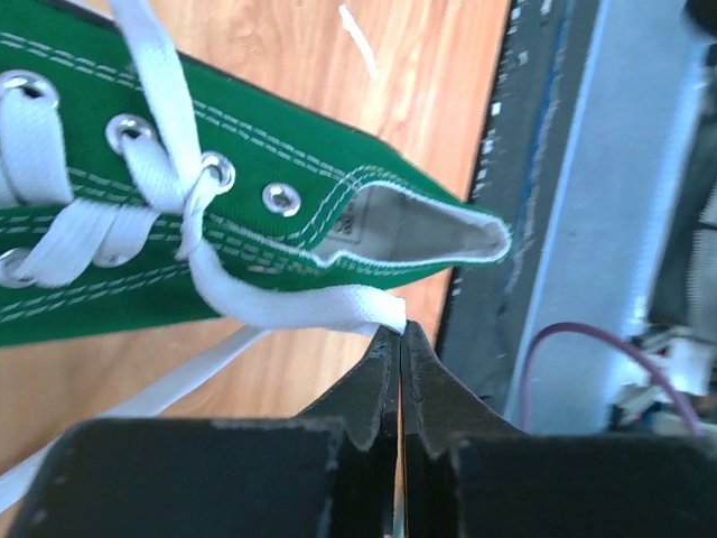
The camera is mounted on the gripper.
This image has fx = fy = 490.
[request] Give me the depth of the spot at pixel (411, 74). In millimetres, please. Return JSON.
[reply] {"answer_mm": 239}
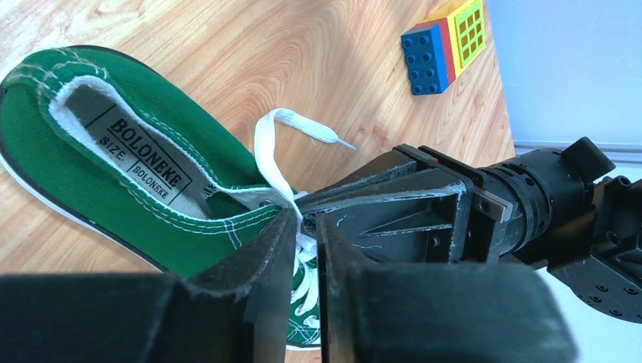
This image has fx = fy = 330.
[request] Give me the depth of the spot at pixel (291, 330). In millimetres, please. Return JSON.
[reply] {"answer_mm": 204}
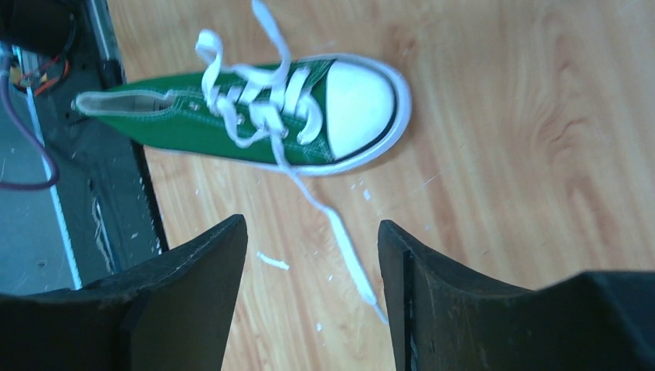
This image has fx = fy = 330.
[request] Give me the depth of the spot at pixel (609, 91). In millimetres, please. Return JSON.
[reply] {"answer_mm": 224}
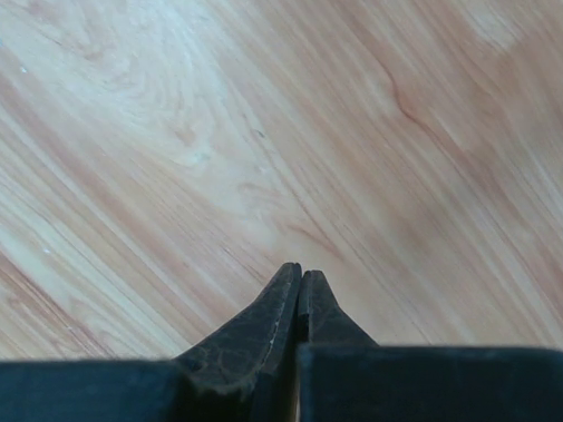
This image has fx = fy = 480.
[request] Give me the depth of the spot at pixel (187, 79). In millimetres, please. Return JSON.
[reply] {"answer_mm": 199}
